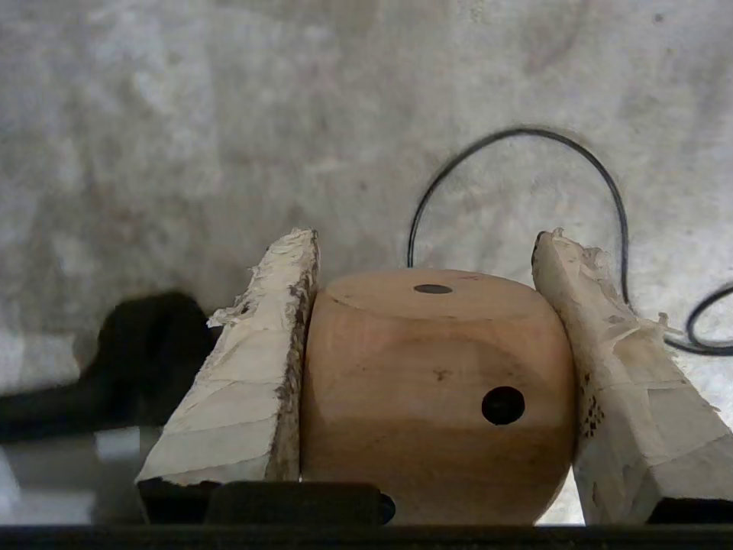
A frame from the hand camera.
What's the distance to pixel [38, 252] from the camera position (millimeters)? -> 577 millimeters
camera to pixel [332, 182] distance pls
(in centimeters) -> 50 centimeters
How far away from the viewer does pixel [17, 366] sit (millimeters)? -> 667 millimeters
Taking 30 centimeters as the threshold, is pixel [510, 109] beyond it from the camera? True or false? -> true
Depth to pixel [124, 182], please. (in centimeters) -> 52 centimeters
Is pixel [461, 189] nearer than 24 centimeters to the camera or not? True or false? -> false
